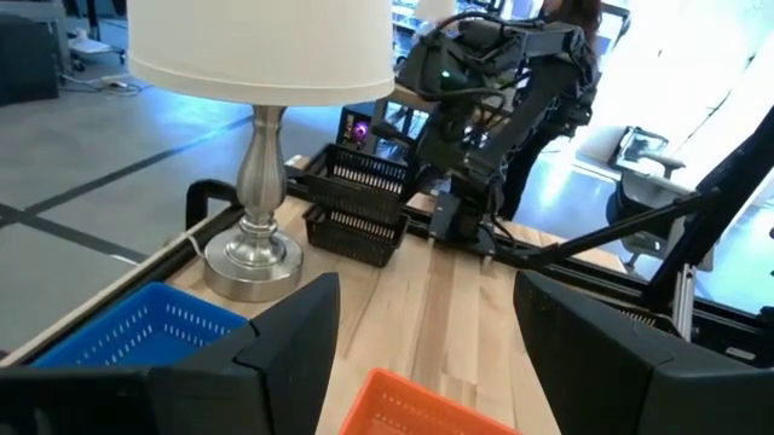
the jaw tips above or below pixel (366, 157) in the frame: Below.
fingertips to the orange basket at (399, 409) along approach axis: 19 cm.
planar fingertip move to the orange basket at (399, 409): Left 0 cm, then down 24 cm.
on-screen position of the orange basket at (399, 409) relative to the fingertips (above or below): Below.
